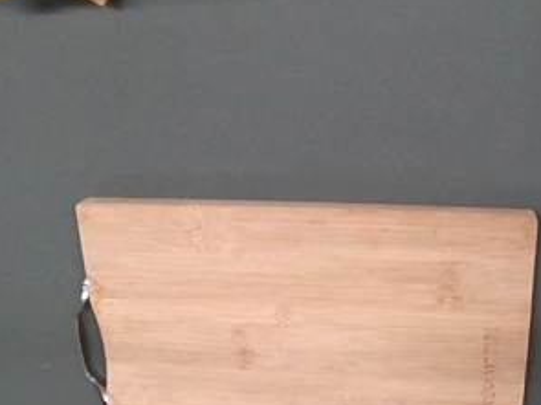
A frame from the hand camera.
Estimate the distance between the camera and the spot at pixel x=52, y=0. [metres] 0.526
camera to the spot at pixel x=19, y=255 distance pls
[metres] 0.582
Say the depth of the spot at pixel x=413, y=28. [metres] 0.468
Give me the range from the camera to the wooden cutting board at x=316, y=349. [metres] 0.526
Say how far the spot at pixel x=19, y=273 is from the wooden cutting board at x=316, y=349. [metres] 0.241
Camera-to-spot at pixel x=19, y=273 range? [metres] 0.587
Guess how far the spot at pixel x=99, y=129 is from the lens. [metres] 0.540
